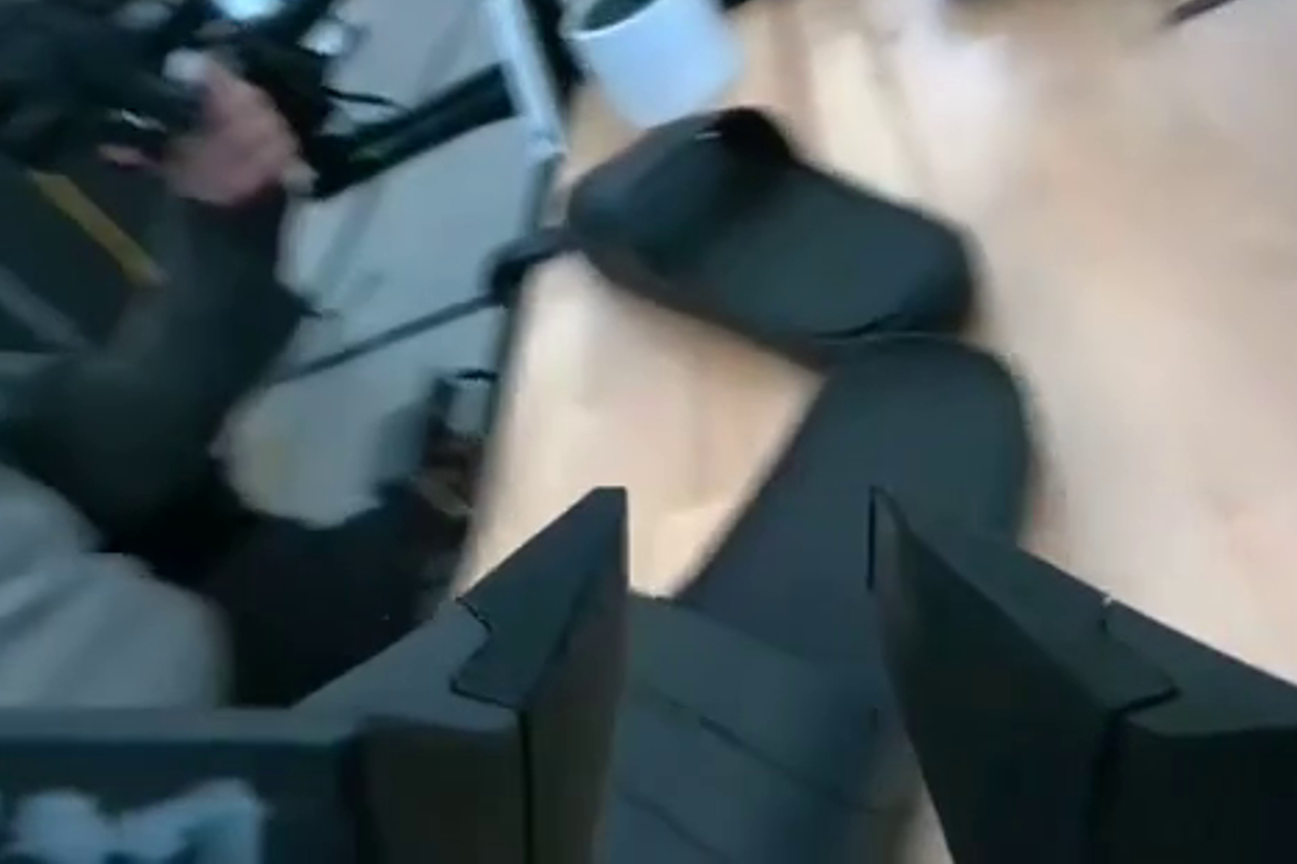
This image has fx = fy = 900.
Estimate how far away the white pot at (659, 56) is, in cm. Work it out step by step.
True span ≈ 9.4 cm
Opposite edges: (596, 78), (724, 11)
Span in the image = √((724 − 596)² + (78 − 11)²) = 144 px
Distance = focal length × true span / span in the image = 900 × 9.4 / 144 = 58.8 cm
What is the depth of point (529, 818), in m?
0.059
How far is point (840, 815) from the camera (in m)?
0.209
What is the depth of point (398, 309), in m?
2.216
